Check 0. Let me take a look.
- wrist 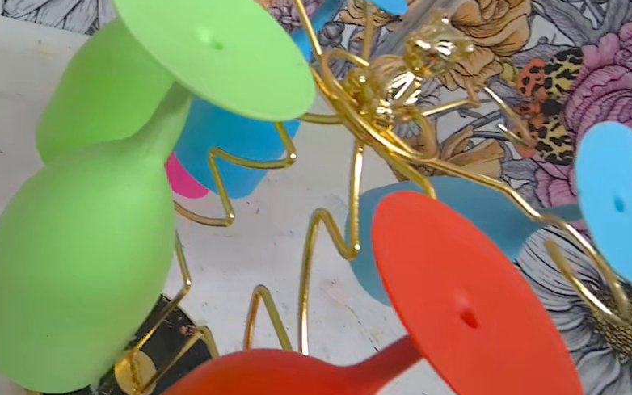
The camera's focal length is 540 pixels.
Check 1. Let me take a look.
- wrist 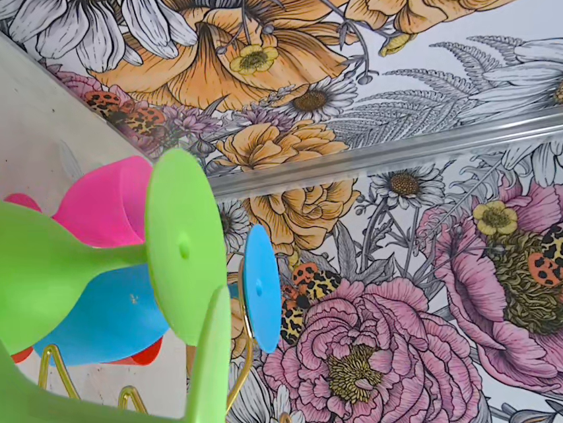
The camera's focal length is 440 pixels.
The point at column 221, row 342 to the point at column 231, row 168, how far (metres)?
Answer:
Straight line: 0.833 m.
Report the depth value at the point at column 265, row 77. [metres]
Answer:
Depth: 0.672 m.
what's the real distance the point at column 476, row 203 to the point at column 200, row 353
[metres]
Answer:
About 0.844 m apart.
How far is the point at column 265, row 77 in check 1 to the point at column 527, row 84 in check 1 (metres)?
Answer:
It's about 0.400 m.
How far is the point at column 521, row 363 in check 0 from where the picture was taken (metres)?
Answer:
It's about 0.172 m away.
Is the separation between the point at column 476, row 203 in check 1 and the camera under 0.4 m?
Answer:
no
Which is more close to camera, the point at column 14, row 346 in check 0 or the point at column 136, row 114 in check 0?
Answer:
That would be the point at column 14, row 346 in check 0.
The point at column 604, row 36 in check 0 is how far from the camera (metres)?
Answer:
Approximately 0.842 m.
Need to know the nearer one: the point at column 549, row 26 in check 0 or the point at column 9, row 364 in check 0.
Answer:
The point at column 9, row 364 in check 0, by the look of it.
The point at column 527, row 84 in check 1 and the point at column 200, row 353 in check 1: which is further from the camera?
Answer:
I'd go with the point at column 527, row 84 in check 1.
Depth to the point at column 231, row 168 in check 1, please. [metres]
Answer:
Roughly 0.931 m.
